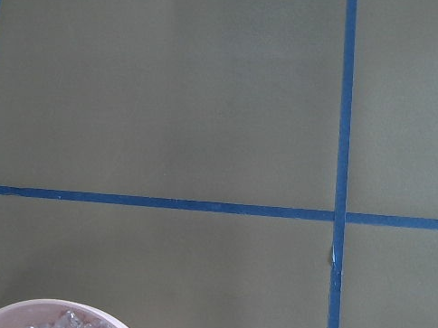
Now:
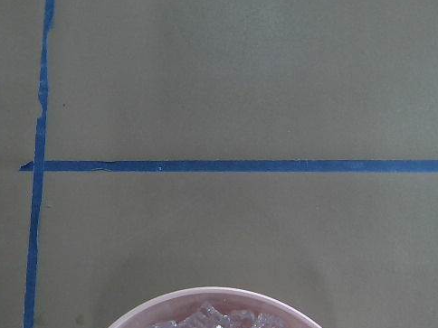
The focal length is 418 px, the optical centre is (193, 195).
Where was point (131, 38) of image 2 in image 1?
[48, 87]
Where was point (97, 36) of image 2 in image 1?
[21, 83]
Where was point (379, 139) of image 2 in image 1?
[235, 186]
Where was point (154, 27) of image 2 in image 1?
[66, 79]
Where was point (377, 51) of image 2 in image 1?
[242, 112]
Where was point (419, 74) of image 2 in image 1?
[273, 134]
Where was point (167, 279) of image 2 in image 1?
[55, 289]
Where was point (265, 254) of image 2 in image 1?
[135, 274]
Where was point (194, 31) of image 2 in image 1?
[97, 85]
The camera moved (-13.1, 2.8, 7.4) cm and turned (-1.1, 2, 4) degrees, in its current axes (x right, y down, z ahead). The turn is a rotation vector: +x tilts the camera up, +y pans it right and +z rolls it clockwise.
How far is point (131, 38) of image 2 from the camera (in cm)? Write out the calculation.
Match in image 1: (48, 87)
Lens distortion: small
Without the rotation = (48, 87) rotated by (1.1, -2, -4) degrees = (23, 88)
Parallax in x = 23 − 131 = -108 px
Pixels from centre = 23 − 193 = -170 px
Depth = (focal length × move right − pixels from centre × move ahead) / parallax = (418 × (-13.1) − (-170) × 7.4) / (-108) = (-5475.8 − (-1258)) / (-108) = -4217.8 / (-108) = 39.1 cm
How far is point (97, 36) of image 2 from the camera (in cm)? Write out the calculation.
Match in image 1: (21, 83)
Lens distortion: small
Without the rotation = (21, 83) rotated by (1.1, -2, -4) degrees = (-5, 86)
Parallax in x = -5 − 97 = -102 px
Pixels from centre = -5 − 193 = -198 px
Depth = (focal length × move right − pixels from centre × move ahead) / parallax = (418 × (-13.1) − (-198) × 7.4) / (-102) = (-5475.8 − (-1465.2)) / (-102) = -4010.6 / (-102) = 39.3 cm
